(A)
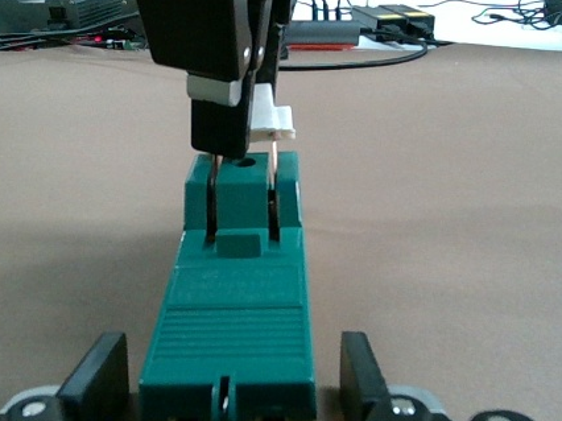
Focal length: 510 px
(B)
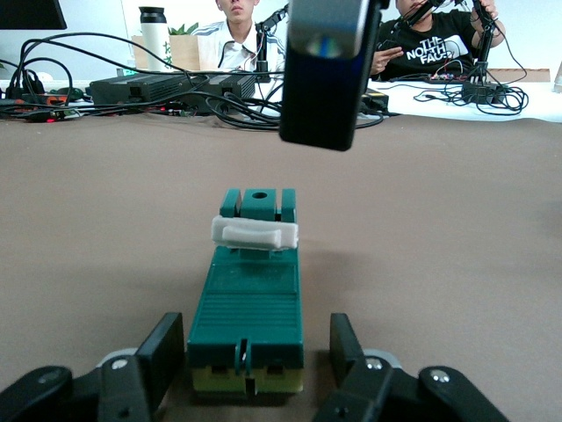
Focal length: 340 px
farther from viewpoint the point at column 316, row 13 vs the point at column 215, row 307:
point at column 215, row 307
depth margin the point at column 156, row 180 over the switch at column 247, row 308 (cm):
20.7
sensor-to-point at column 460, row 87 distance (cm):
93.0
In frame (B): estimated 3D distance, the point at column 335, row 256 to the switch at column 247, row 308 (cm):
9.9
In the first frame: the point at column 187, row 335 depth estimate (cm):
13.9
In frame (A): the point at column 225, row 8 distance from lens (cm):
12.7
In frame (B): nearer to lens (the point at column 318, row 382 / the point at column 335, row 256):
point at column 318, row 382
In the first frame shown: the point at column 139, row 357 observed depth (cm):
17.3
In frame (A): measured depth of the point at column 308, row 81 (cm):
48.1
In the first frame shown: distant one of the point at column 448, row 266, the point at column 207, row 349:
point at column 448, row 266
